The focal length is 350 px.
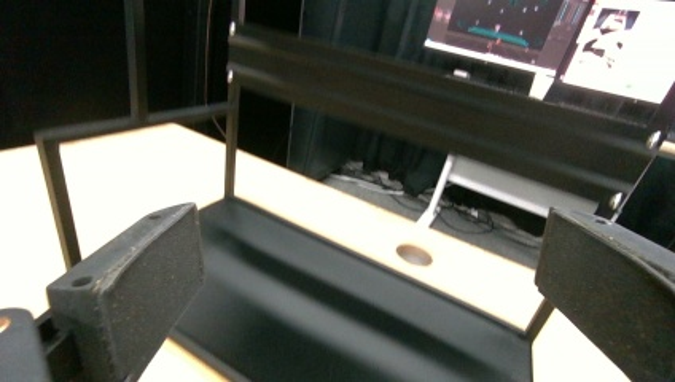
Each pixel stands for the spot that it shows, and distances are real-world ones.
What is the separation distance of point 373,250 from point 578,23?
190.7 cm

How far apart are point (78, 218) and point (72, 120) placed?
46.18 inches

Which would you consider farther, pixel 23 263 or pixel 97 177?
pixel 97 177

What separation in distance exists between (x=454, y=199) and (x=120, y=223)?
2.397 meters

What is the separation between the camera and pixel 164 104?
148.9 centimetres

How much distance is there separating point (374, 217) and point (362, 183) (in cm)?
201.3

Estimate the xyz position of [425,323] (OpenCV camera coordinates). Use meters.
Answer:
(0.066, 0.099, 0.256)

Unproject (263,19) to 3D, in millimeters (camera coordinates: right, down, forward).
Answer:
(-295, -685, 1381)

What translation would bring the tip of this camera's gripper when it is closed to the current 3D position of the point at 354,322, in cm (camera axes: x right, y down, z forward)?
(0.3, 8.6, 13.0)

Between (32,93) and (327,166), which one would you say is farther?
(327,166)

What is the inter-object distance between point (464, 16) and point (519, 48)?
0.328 meters

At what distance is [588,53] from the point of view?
1620 millimetres

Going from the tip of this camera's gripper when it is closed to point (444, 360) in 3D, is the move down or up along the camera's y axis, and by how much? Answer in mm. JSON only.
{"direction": "down", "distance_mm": 108}

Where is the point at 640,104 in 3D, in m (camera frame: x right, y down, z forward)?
(1.375, -0.392, 1.557)

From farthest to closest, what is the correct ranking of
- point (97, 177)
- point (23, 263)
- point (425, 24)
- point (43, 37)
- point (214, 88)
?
point (425, 24)
point (214, 88)
point (43, 37)
point (97, 177)
point (23, 263)

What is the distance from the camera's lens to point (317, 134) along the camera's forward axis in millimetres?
1913

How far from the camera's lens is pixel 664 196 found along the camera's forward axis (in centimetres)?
154.1

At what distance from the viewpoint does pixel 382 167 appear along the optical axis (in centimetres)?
257.7

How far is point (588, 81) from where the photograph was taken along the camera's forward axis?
163.8 centimetres

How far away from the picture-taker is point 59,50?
1.055 metres

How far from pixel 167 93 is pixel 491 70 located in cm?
165.0

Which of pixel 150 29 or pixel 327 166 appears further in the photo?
pixel 327 166

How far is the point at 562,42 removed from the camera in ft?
5.469

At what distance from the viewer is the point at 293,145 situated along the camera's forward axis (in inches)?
77.55

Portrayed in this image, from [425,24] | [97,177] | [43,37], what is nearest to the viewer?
[97,177]

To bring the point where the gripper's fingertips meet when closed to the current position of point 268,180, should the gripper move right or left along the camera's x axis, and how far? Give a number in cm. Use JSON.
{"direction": "left", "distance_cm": 8.7}

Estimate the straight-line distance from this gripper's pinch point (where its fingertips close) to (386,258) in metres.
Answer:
0.216
